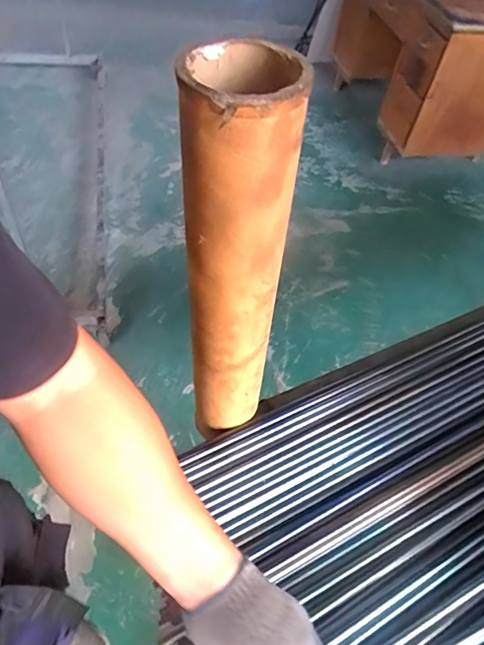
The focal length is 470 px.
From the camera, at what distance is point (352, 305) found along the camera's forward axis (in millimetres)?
1897

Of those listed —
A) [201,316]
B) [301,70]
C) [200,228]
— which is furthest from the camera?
[201,316]

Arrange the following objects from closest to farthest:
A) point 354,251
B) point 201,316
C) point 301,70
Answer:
1. point 301,70
2. point 201,316
3. point 354,251

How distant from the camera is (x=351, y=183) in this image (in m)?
2.270

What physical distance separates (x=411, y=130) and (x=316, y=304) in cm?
94.0

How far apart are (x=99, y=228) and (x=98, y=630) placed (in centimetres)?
127.8

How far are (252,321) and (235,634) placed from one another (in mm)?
271

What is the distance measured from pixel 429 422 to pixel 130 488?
50.3cm

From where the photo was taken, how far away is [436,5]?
1828mm

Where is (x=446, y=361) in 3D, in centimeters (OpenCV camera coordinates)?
(32.9, 6.3, 75.7)

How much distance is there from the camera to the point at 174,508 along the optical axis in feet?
1.348

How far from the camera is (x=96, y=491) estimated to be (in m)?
0.400

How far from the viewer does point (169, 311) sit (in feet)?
5.835

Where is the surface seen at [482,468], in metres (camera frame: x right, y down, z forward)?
(0.348, 0.211, 0.680)

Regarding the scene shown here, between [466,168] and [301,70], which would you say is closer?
[301,70]

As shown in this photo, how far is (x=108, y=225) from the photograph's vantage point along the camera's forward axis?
2.027 m

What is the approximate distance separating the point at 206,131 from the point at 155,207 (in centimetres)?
176.2

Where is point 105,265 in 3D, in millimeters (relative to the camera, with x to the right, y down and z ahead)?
(-513, -216, 1770)

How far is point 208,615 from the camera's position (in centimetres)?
39.4

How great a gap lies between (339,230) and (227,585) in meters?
1.949

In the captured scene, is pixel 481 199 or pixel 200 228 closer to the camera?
pixel 200 228

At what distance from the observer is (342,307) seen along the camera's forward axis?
75.63 inches
